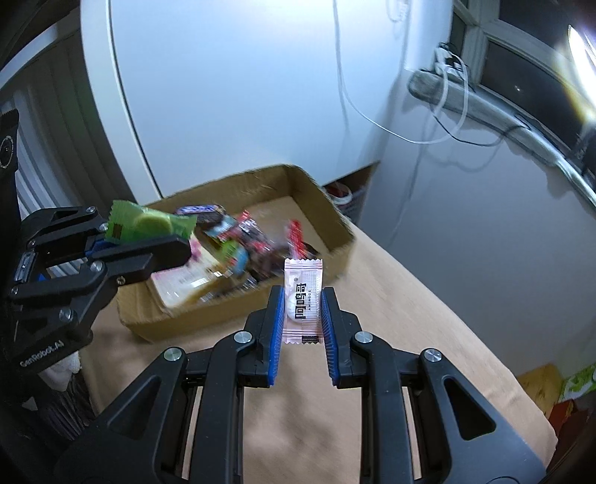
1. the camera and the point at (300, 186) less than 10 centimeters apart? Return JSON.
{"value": false}
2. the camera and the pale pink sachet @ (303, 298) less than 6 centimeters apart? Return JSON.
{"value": false}
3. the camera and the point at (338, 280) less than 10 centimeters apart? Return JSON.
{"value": false}
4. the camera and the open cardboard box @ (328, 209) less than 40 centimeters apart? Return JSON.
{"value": true}
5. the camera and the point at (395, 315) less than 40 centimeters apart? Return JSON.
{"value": true}
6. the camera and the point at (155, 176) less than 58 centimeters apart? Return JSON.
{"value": true}
